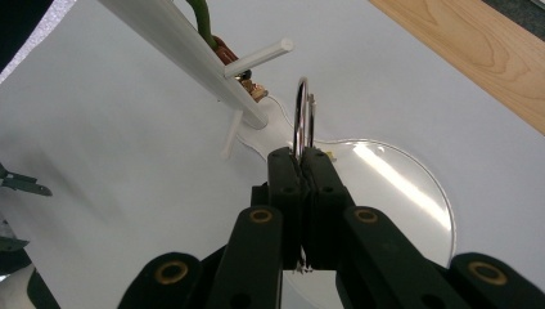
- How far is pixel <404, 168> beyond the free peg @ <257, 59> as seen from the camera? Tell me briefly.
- Roughly 119 millimeters farther from the camera.
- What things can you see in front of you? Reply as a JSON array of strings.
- ["black gripper fingers", "shiny metal loop", "white post with pegs", "round shiny disc", "white surface", "light wood strip"]
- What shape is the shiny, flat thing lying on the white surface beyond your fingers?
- It is round, like a disc.
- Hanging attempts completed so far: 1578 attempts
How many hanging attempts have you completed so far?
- I have completed 1578 attempts so far.
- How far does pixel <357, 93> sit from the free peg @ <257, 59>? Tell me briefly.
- The distance is about 172 millimeters.
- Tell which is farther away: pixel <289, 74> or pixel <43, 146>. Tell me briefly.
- Pixel <43, 146> is further.
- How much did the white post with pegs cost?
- Can't tell from the photo.
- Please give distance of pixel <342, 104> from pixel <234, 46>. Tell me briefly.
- About 142 millimeters.
